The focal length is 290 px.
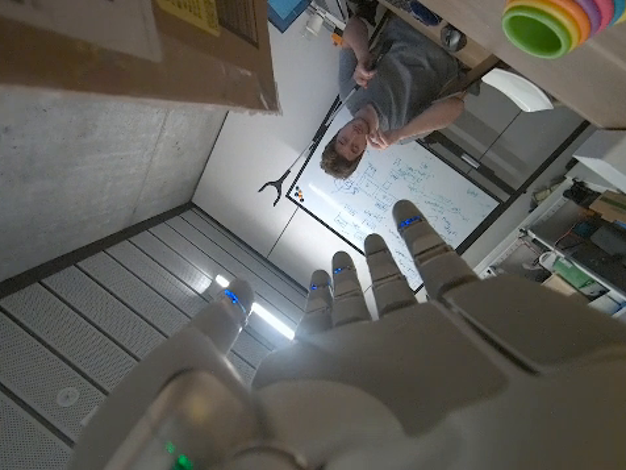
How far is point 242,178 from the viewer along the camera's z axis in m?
2.516

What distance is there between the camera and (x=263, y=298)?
7.421 ft

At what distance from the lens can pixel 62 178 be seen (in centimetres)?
120.4

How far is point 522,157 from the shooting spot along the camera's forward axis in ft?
7.030

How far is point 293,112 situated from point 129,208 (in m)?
1.359

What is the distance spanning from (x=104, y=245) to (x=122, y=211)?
0.229 metres

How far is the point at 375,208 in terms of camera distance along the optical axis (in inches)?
85.06

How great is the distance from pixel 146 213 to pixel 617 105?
229.5 cm

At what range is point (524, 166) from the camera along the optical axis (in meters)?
2.150

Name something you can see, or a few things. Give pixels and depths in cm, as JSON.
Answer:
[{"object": "stacked cups", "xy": [568, 19], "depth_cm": 21.9}, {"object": "package", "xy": [94, 45], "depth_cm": 7.6}]

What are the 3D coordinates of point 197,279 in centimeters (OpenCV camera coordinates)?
(-83.0, 29.3, 198.3)

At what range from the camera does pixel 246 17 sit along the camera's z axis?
0.182 metres

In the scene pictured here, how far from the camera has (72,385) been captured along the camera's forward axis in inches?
43.03

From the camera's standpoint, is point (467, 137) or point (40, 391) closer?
point (40, 391)

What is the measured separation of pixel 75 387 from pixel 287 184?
183.4 cm

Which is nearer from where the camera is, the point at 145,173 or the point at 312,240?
the point at 145,173

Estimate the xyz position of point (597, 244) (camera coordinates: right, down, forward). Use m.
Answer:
(1.354, 0.046, 1.583)

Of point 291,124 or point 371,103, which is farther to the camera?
point 291,124
